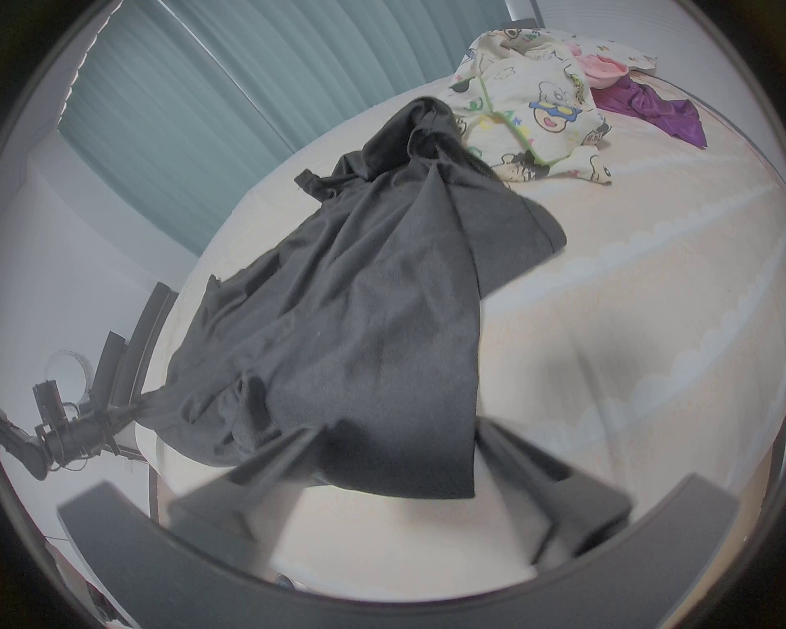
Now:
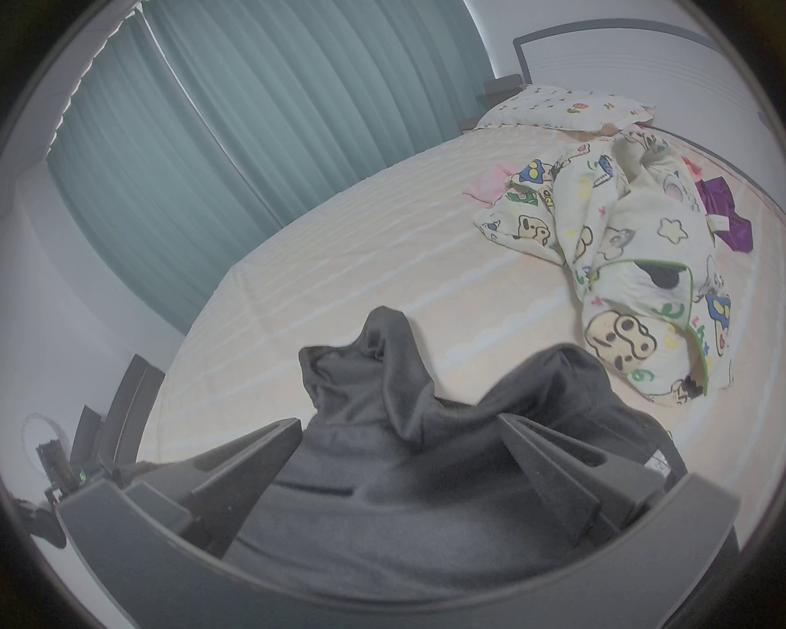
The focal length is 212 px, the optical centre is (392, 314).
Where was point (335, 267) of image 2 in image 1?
[327, 162]
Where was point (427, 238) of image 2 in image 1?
hidden
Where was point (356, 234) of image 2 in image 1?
[348, 141]
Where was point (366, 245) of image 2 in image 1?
[351, 146]
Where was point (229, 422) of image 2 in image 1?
[237, 261]
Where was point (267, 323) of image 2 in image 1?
[274, 204]
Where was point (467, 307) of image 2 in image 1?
hidden
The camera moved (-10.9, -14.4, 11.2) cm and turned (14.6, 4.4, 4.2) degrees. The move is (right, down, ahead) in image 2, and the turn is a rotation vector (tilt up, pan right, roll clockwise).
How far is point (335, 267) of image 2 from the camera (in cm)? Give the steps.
In image 1: (327, 162)
Lens distortion: too large to triangulate
Estimated depth ≈ 37.6 cm
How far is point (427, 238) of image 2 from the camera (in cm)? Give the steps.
In image 1: hidden, so can't triangulate
Estimated depth ≈ 31.0 cm
